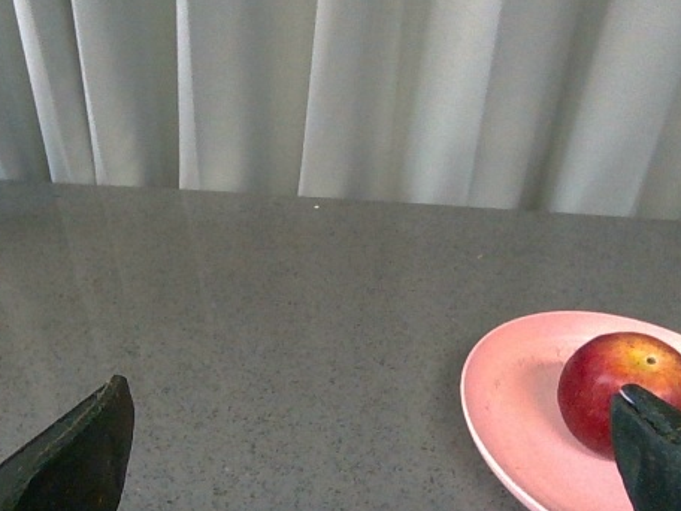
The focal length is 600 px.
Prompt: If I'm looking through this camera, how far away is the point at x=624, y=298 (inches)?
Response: Looks like 22.2 inches.

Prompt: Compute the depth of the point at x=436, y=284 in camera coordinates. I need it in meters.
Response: Depth: 0.572 meters.

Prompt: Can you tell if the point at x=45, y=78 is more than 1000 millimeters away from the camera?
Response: No

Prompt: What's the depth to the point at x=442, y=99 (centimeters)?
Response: Approximately 66.1 centimeters.

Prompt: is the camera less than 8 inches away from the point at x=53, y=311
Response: No

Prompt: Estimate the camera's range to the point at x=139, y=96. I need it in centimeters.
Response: Close to 69.4 centimeters.

